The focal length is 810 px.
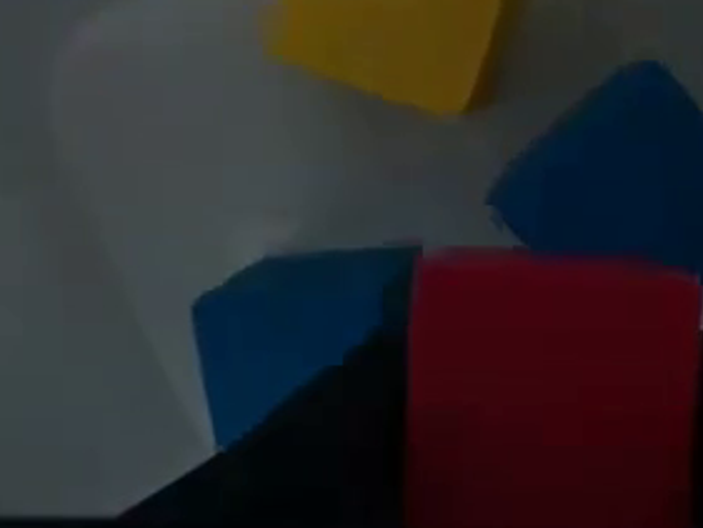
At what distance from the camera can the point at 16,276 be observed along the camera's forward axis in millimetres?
156

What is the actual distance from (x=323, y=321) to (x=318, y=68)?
0.037m

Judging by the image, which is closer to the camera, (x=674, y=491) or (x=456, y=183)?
(x=674, y=491)

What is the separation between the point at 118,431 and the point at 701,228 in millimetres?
114

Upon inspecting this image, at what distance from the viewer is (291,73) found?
0.492 ft

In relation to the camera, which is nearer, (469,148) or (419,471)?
(419,471)

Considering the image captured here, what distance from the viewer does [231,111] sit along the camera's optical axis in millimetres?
155

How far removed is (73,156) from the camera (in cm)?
16.5

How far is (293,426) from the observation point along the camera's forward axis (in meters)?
0.076

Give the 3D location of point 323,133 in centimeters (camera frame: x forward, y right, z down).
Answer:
(15.1, -0.5, -2.4)

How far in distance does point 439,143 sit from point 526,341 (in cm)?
7.4

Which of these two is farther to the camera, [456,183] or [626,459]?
[456,183]

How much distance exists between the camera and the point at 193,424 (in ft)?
0.561

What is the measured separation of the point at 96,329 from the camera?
0.165 metres

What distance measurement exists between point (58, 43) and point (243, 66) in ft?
0.116

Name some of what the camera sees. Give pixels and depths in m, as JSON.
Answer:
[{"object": "small red block", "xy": [554, 406], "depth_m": 0.078}]

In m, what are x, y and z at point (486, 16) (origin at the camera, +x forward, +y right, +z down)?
(0.112, 0.019, -0.035)

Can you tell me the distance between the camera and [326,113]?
15.0 cm
